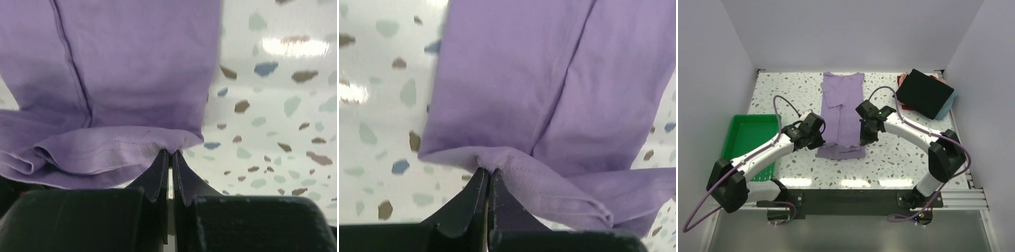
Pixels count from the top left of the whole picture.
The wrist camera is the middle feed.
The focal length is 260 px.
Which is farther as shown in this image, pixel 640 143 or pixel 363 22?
pixel 640 143

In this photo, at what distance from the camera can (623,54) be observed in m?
0.24

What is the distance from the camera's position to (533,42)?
21.4 cm

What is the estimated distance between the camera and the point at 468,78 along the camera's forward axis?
205mm

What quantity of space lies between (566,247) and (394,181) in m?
0.21

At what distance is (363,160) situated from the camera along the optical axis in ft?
0.66

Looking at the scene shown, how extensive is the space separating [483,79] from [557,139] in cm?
9.3

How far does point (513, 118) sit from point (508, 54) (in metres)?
0.06

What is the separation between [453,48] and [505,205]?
14.2 centimetres

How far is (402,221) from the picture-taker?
0.23 metres

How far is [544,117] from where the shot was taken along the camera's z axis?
9.47 inches

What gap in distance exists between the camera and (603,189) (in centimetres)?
20.3

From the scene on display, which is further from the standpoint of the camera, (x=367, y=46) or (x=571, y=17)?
(x=571, y=17)

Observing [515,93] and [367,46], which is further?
[515,93]

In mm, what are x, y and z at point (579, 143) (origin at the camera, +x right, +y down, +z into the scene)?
(73, 18, 260)

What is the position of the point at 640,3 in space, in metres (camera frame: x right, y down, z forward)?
(0.122, -0.112, 0.234)

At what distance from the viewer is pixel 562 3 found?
212 millimetres
